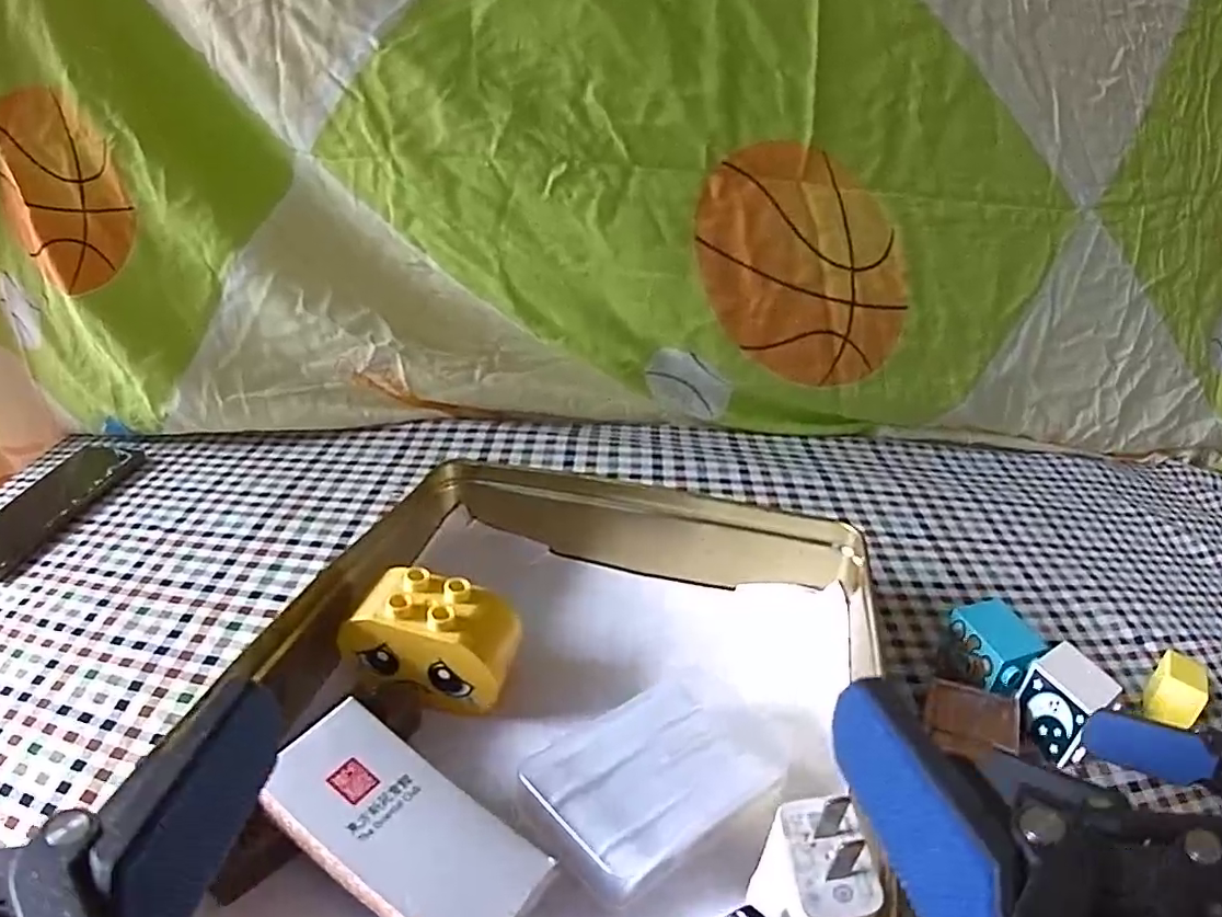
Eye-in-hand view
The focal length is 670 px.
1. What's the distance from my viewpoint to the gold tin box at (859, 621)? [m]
0.233 m.
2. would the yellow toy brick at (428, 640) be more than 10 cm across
No.
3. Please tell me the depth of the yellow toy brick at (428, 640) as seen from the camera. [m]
0.221 m.
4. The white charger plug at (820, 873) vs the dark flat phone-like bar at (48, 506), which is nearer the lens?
The white charger plug.
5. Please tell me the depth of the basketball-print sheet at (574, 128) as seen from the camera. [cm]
35.0 cm.
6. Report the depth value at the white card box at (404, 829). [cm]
15.5 cm.
